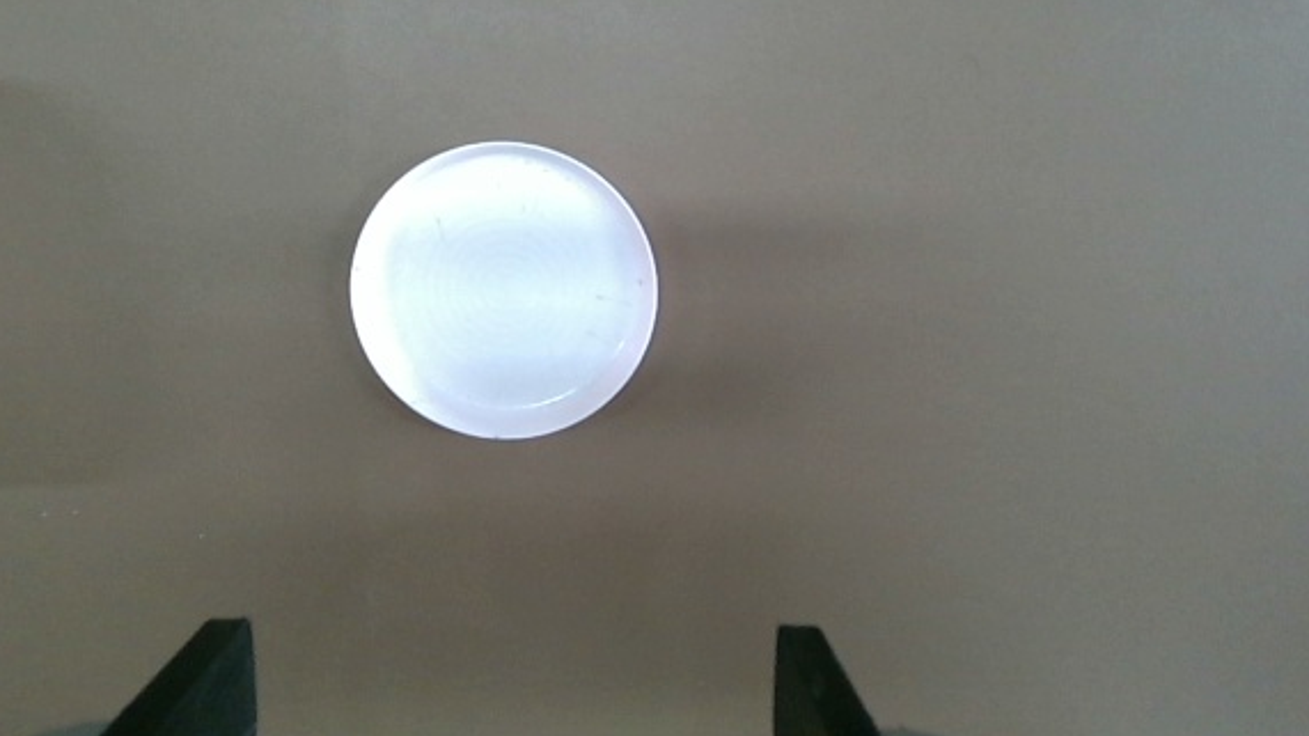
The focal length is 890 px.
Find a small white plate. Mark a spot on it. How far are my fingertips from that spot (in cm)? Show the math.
Where the fingertips would meet: at (524, 645), depth ≈ 16.4 cm
Small white plate: at (503, 285), depth ≈ 55.2 cm
Forward = object depth − fingertip depth = 55.2 − 16.4 = 38.8 cm
Right of the fingertips ≈ -3.9 cm
Down from the fingertips ≈ -8.3 cm
Straight-line distance = √(forward² + right² + down²) = √(38.8² + (-3.9)² + (-8.3)²) = 39.9 cm
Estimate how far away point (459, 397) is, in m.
0.566
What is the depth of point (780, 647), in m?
0.156
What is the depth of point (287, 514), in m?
0.591
